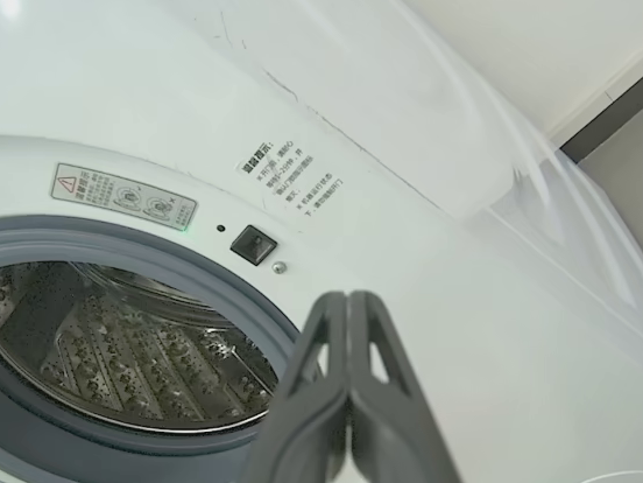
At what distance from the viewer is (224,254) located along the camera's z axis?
1.212 ft

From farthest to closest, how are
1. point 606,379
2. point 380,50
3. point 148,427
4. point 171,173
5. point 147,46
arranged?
point 148,427 > point 380,50 > point 606,379 > point 171,173 > point 147,46

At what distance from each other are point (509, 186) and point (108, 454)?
0.470m

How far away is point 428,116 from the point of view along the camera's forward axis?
44.2cm

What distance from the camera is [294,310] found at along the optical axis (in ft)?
1.298

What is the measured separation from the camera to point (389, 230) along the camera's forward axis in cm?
32.6

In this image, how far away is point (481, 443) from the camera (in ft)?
1.428

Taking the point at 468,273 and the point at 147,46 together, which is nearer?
the point at 147,46

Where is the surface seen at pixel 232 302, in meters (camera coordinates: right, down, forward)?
(-0.060, 0.041, 0.388)

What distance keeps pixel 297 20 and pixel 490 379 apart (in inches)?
10.71

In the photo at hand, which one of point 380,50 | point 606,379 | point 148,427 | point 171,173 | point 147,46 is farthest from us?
point 148,427

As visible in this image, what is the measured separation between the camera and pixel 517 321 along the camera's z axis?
1.187 ft

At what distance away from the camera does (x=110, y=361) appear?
804 mm

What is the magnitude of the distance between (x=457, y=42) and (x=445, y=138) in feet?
1.600

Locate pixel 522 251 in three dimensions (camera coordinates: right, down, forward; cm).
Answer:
(12.9, 0.6, 36.7)

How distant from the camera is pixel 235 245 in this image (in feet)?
1.185

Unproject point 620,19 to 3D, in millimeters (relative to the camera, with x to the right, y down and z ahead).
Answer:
(422, -314, 814)

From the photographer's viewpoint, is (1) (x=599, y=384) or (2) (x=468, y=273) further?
(1) (x=599, y=384)

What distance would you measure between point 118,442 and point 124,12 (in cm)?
47.9

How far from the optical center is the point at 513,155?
0.566 m

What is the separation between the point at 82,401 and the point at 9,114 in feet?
1.371

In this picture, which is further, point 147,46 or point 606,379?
point 606,379

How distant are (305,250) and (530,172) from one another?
0.316 m
